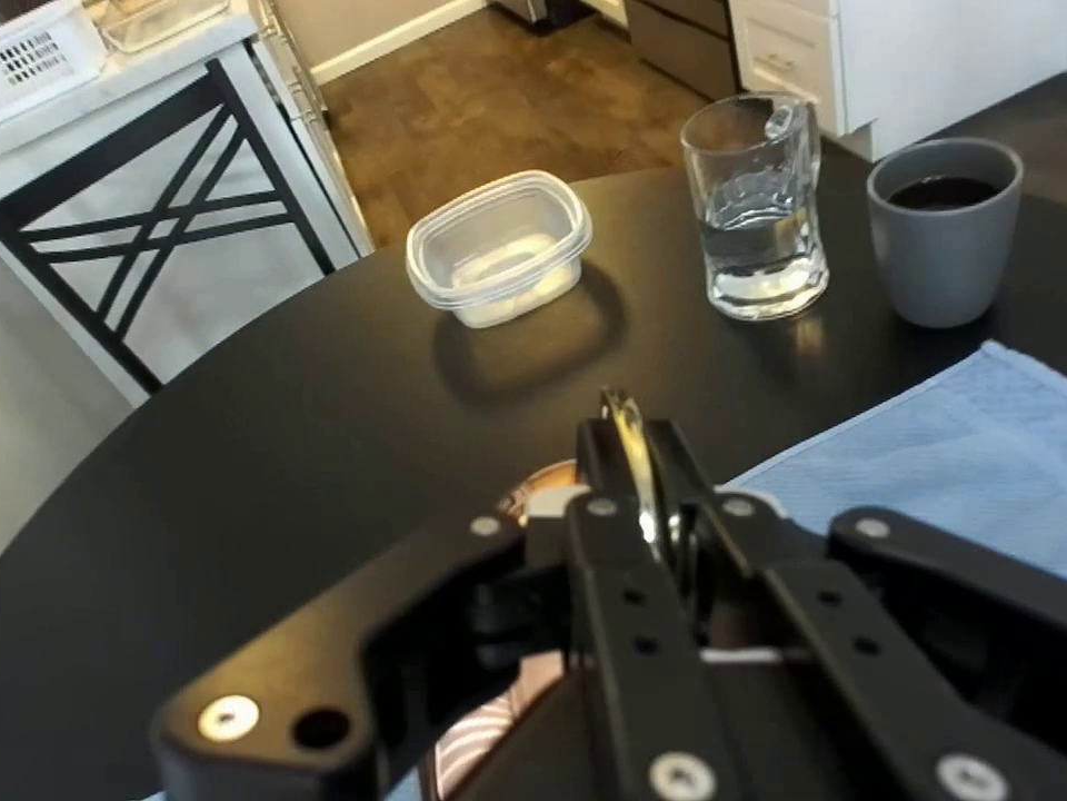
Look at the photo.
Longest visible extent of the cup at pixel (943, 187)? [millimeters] 131 millimeters
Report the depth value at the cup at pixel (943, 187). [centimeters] 57.3 centimeters
